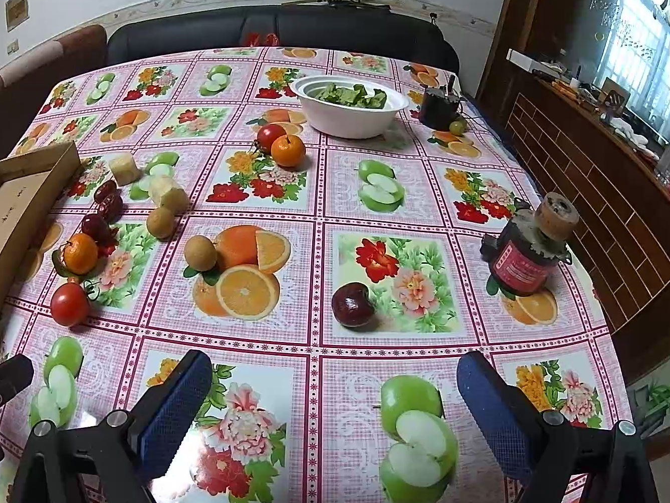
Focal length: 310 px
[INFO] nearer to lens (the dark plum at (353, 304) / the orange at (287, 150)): The dark plum
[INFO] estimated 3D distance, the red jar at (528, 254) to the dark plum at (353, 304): 14.4 cm
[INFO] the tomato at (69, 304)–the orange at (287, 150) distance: 24.3 cm
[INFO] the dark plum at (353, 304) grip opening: 2.5 cm
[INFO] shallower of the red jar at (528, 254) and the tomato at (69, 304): The tomato
